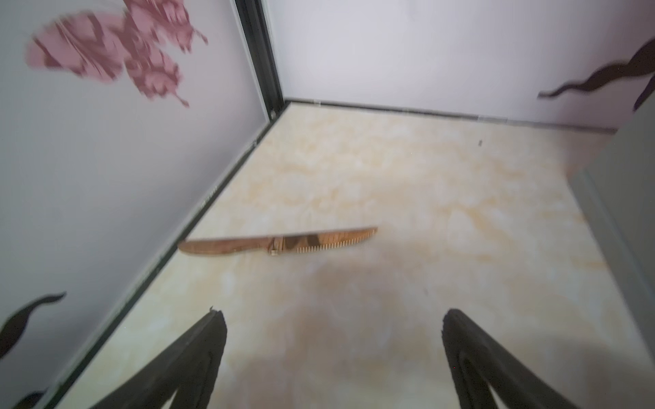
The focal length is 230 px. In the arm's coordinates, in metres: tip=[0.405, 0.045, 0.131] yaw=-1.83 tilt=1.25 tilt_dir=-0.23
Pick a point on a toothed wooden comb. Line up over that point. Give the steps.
Toothed wooden comb: pixel (280, 242)
Spot straight below the gripper: (340, 376)
Error right in the picture ~ -0.060 m
Error up in the picture ~ 0.109 m
Picture right, in the arm's axes = (cos(yaw), sin(yaw)) = (cos(-1.83), sin(-1.83)) = (-0.256, -0.967)
Picture up, in the arm's axes = (-sin(yaw), cos(yaw)) = (0.967, -0.256)
Move = error right * picture right + error up * picture up = -0.060 * (-0.256, -0.967) + 0.109 * (0.967, -0.256) = (0.121, 0.030) m
Goal = tip + move = (0.405, 0.045) + (0.121, 0.030) = (0.526, 0.075) m
Distance to move = sqrt(0.121**2 + 0.030**2) = 0.125 m
Lined up before the move (within 0.02 m)? 0.125 >= 0.02, so no
